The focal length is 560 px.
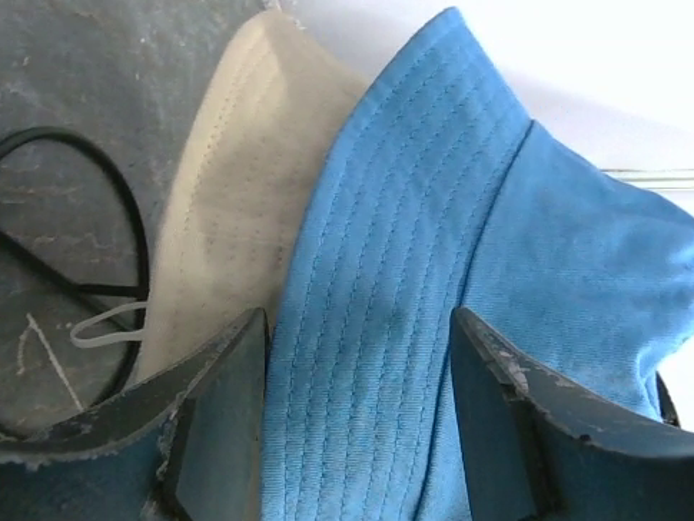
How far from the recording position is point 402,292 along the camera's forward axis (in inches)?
6.08

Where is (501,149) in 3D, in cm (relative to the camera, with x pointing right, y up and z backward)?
(5.0, 3.6, -17.7)

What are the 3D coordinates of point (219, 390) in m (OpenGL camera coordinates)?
(-0.022, -0.022, -0.097)

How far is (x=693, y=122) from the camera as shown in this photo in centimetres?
80.7

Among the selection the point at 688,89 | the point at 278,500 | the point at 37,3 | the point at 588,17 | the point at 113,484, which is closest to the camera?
the point at 113,484

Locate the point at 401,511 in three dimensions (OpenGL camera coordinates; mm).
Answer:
(15, -68, -152)

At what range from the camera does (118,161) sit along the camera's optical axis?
0.31 metres

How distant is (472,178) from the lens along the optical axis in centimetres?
17.0

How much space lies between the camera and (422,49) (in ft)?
0.56

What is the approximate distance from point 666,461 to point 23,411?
0.850ft

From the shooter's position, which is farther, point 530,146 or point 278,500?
point 530,146

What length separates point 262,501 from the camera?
13.5cm

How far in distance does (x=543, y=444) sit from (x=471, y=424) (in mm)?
44

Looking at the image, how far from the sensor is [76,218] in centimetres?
27.4

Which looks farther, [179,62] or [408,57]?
[179,62]

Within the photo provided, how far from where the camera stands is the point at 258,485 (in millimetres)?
137

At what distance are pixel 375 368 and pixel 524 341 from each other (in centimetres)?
4.9

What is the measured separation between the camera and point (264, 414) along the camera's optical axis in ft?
0.45

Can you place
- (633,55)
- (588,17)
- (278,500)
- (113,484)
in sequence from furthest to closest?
(633,55) → (588,17) → (278,500) → (113,484)

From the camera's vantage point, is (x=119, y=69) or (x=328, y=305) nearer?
(x=328, y=305)

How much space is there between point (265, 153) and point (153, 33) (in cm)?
23.3

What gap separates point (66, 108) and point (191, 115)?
0.14m

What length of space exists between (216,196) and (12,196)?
127 mm
